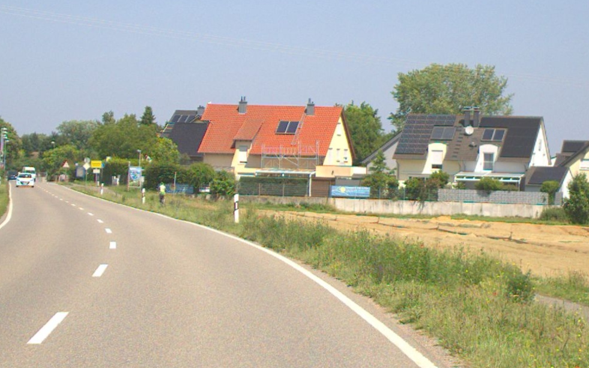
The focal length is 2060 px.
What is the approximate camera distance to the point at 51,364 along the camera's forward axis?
1633 centimetres

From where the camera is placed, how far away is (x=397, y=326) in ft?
65.8

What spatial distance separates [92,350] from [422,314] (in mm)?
4975

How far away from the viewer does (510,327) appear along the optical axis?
19.1 metres

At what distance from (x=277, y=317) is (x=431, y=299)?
177 cm

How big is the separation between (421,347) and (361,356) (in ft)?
3.11

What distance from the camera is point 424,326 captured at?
804 inches

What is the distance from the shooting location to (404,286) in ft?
82.2

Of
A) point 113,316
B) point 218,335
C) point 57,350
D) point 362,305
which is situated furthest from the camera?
point 362,305

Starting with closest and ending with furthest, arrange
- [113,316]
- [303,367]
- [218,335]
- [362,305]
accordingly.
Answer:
[303,367]
[218,335]
[113,316]
[362,305]

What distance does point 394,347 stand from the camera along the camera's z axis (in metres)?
17.9

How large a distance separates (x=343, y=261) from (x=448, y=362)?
55.4 ft

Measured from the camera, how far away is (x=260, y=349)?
17783 mm

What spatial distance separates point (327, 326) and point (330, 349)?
2289mm

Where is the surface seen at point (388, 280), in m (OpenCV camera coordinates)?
(1.19, 1.20, 25.98)

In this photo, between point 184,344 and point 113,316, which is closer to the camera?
point 184,344

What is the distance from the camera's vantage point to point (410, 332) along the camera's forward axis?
64.3 feet

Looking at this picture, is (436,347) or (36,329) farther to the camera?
(36,329)

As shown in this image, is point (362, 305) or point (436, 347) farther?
point (362, 305)

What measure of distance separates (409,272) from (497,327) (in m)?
7.26

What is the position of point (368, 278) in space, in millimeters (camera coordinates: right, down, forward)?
(1019, 1291, 28319)

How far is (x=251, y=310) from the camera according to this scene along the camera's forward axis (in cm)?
2268

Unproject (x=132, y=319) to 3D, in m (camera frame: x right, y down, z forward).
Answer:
(-1.66, 1.38, 21.06)
